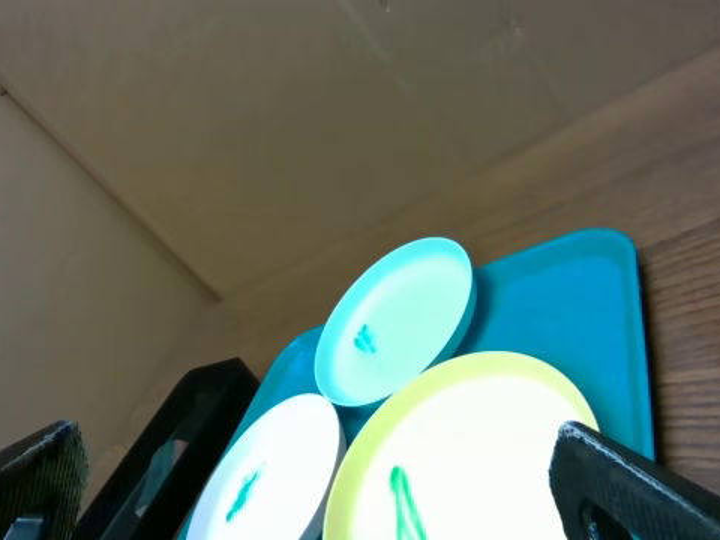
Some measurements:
### In 3D, how far are the fingertips from the yellow-green plate at pixel (x=471, y=441) (m)? Roughly is fine.
0.25

